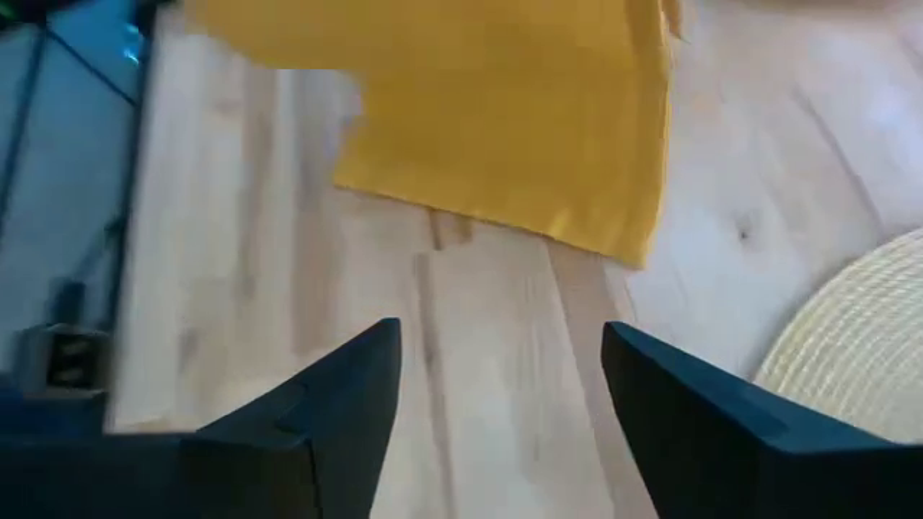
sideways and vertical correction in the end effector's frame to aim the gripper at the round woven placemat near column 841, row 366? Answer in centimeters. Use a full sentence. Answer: In the gripper frame, pointing the fingers straight at the round woven placemat near column 841, row 366 calls for a shift of 18 cm to the right and 8 cm down.
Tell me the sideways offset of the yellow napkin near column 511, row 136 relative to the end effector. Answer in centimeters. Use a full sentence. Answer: In the left-right direction, the yellow napkin near column 511, row 136 is displaced from the claw by 2 cm to the right.
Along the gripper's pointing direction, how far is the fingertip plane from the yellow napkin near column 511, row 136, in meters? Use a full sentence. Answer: The forward offset of the yellow napkin near column 511, row 136 from the gripper's fingertips along the gripper's axis is 0.23 m.
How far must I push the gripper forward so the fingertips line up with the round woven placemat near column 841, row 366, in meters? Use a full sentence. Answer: Measured along the approach axis, the fingertips are short of the round woven placemat near column 841, row 366 by 0.10 m.
